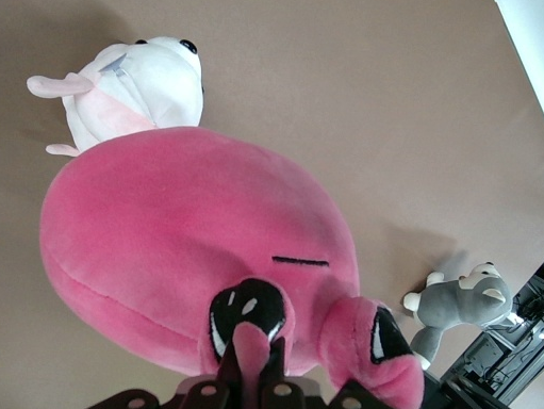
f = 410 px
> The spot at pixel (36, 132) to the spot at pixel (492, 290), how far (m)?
0.792
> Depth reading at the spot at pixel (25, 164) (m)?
0.450
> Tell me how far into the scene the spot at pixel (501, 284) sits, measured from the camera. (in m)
0.795
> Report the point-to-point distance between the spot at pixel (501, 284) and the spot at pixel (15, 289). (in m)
0.822
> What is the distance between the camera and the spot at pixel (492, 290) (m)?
0.778
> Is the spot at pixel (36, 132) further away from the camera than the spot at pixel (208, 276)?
Yes.
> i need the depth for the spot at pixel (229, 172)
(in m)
0.196
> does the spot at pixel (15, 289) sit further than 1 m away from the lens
No.
